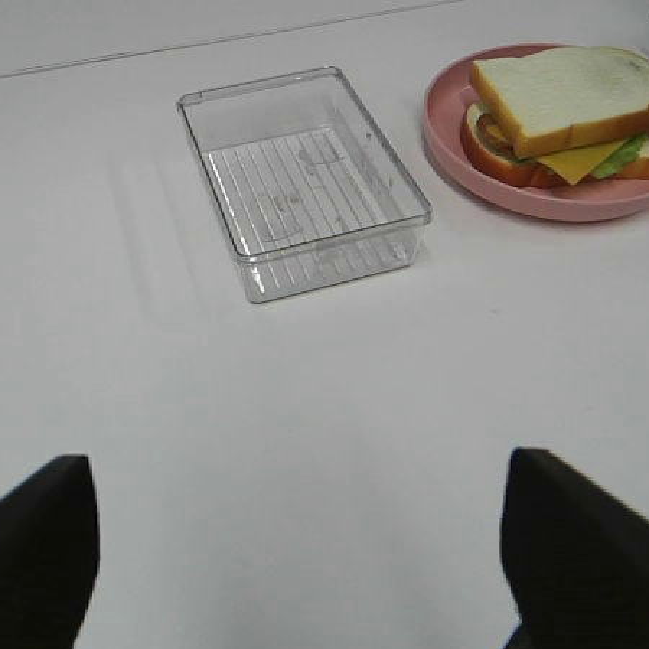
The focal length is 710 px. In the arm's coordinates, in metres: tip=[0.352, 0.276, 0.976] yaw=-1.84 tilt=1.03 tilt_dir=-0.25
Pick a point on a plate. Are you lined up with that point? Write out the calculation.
Plate: pixel (596, 201)
Spot straight below the gripper: below the picture
Offset right in the picture ~ 0.208 m
Offset up in the picture ~ 0.321 m
Picture right, in the arm's axes = (cos(yaw), sin(yaw)) = (cos(-1.84), sin(-1.84)) = (-0.266, -0.964)
Picture up, in the arm's axes = (-sin(yaw), cos(yaw)) = (0.964, -0.266)
Move = offset right * picture right + offset up * picture up = 0.208 * (-0.266, -0.964) + 0.321 * (0.964, -0.266) = (0.254, -0.286) m
Target = tip + move = (0.352, 0.276) + (0.254, -0.286) = (0.606, -0.010) m
Distance to move = sqrt(0.254**2 + (-0.286)**2) = 0.383 m
Lined up (within 0.02 m)? 0.383 >= 0.02, so no
